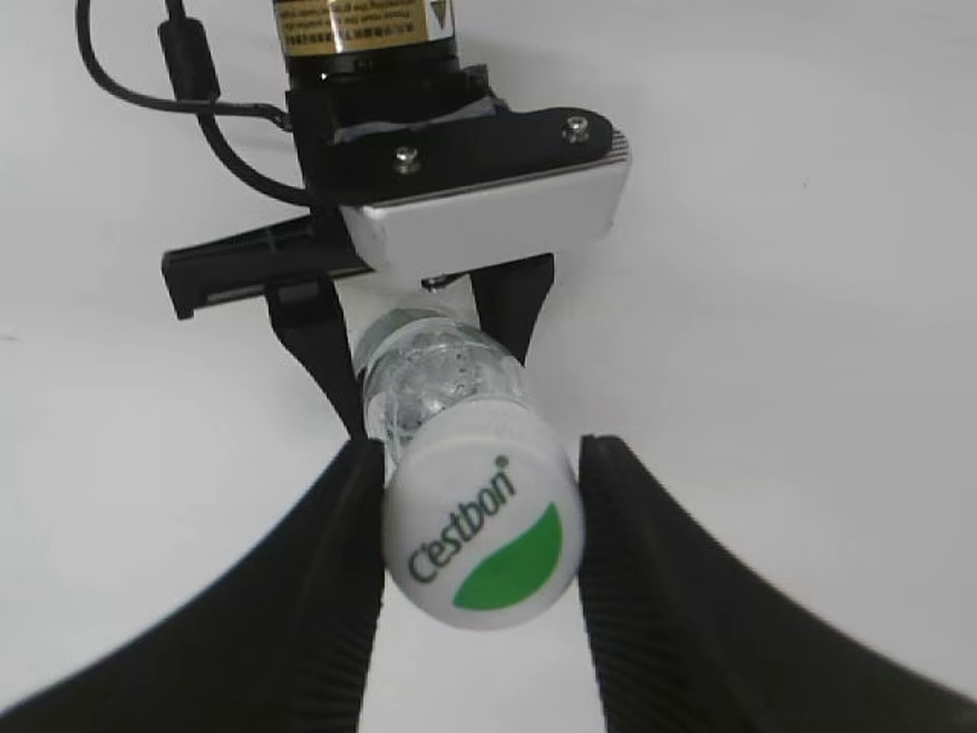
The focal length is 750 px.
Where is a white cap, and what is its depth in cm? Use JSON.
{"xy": [483, 512], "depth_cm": 10.8}
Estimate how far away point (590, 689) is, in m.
0.389
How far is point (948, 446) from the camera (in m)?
0.429
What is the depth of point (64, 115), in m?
0.315
